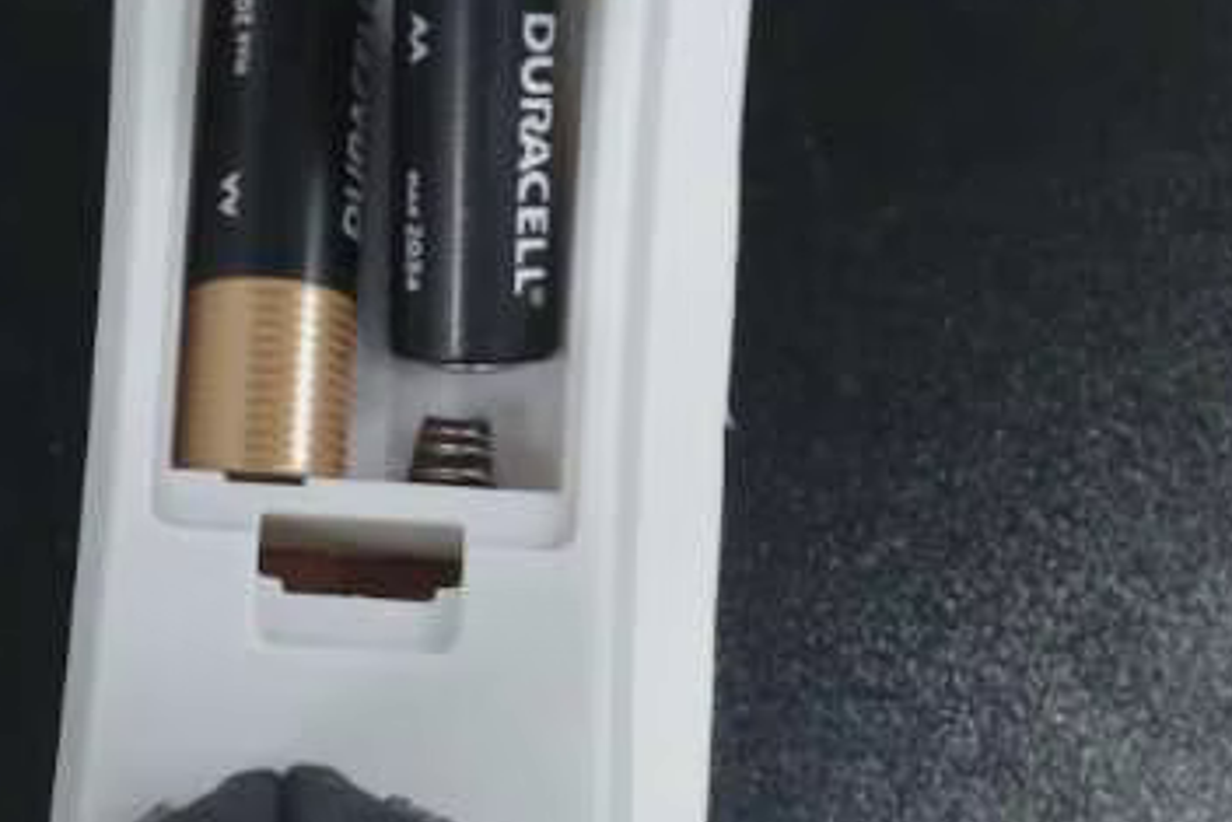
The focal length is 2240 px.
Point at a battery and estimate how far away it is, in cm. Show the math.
Location: (281, 169)
Edge pixels: (195, 183), (366, 194)
Apparent size = √((366 - 195)² + (194 - 183)²) = 171 px
Real size ≈ 1.3 cm
Distance = focal length × real size / apparent size = 2240 × 1.3 / 171 = 17.0 cm
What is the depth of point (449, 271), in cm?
16.5
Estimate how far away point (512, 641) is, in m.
0.159
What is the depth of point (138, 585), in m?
0.160
